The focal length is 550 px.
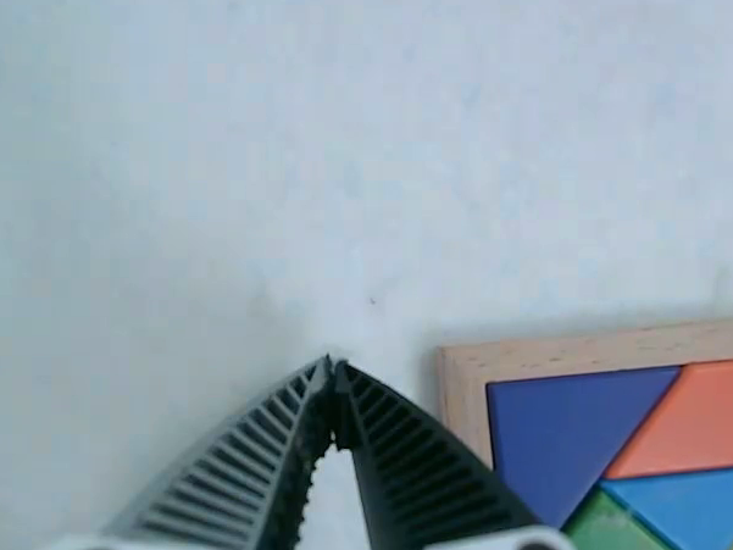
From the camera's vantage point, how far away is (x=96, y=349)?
144 millimetres

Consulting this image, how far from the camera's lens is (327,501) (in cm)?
14.4

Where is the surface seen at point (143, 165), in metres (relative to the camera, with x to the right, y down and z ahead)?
(-0.059, -0.029, 0.147)

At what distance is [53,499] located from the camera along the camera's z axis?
0.463 feet

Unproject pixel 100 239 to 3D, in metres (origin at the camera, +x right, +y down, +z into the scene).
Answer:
(-0.070, -0.009, 0.146)

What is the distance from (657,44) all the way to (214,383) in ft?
0.488

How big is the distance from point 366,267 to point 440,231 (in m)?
0.022

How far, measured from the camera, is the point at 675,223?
146 mm

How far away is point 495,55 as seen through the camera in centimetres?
14.9

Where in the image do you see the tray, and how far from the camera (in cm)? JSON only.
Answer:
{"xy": [461, 389], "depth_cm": 13.9}

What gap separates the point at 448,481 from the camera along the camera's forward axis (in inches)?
3.46

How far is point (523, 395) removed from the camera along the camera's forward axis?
0.450 feet

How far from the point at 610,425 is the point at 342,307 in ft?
0.240

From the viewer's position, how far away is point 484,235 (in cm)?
14.6

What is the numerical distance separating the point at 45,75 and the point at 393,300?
0.364 ft
